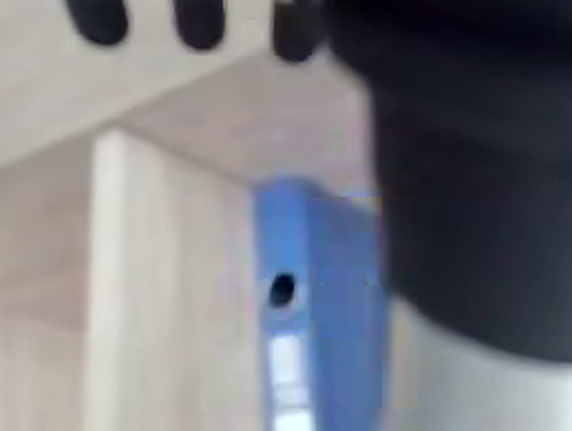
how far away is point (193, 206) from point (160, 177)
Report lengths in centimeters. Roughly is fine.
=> 3 cm
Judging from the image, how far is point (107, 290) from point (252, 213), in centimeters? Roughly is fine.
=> 13 cm
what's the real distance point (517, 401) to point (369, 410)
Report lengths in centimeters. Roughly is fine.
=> 37 cm
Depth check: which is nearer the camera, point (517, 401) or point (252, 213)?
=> point (517, 401)
